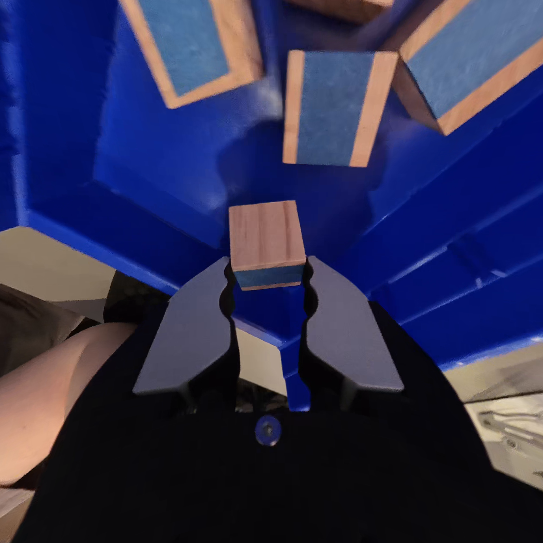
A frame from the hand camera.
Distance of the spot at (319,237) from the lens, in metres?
0.178 metres

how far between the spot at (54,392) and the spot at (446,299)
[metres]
0.321 metres

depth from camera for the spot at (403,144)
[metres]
0.131 metres

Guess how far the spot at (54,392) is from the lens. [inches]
8.4 inches

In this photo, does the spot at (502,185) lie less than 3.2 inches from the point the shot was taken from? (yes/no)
no

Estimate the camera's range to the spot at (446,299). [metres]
0.108 metres

